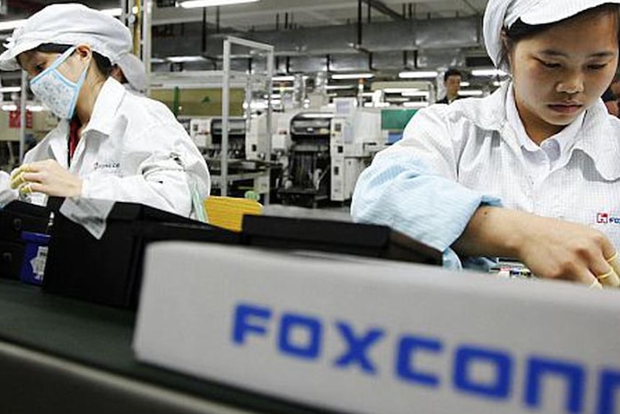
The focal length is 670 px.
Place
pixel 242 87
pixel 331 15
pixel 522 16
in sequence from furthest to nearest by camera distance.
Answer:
pixel 331 15, pixel 242 87, pixel 522 16

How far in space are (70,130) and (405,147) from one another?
147 centimetres

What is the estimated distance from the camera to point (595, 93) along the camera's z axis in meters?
1.06

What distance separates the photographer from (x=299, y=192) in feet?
22.2

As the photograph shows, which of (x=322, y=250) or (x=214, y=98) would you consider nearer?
(x=322, y=250)

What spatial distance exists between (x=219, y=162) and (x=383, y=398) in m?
5.75

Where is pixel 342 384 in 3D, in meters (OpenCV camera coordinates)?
(0.02, 0.11, 0.42)

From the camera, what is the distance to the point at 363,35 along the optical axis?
10.2 m

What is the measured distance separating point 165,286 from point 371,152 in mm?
6423

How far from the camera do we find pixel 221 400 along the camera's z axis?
447 millimetres

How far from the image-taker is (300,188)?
22.9 ft

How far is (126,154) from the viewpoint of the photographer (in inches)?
76.2

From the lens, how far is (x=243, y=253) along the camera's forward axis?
0.46 metres

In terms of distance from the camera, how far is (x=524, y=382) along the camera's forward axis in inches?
14.3

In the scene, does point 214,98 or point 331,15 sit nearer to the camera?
point 214,98

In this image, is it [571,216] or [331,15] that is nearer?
[571,216]

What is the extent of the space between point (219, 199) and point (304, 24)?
417 inches

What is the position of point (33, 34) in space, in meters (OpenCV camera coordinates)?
(-0.82, -0.51, 2.03)

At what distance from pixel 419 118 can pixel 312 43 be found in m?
9.68

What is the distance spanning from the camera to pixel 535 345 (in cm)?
36

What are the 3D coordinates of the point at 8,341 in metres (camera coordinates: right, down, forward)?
(-0.25, 0.11, 0.56)

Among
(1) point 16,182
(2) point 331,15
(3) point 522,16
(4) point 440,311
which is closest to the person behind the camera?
(4) point 440,311

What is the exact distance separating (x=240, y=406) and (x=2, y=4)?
8.92 meters
